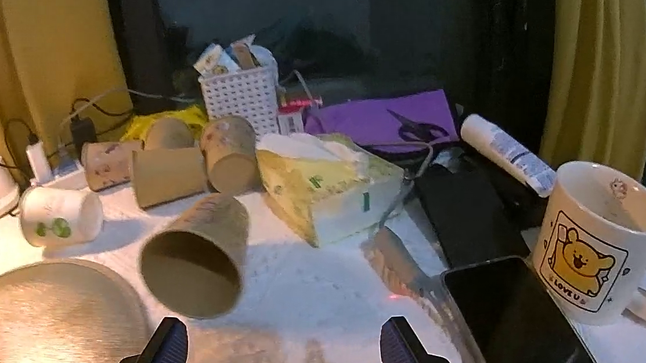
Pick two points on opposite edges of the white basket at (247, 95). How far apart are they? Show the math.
Actual size ≈ 9.8 cm
Edges: (207, 111), (277, 98)
Size in pixels = √((277 − 207)² + (111 − 98)²) = 71 px
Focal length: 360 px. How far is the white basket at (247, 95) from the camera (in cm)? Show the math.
Distance from the camera = focal length × actual size ÷ size in pixels = 360 × 9.8 ÷ 71 = 49.7 cm
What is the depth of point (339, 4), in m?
0.643
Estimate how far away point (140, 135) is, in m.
0.486
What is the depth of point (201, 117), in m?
0.510
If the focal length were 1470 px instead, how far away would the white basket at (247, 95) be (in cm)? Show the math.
Distance from the camera = focal length × actual size ÷ size in pixels = 1470 × 9.8 ÷ 71 = 202.9 cm
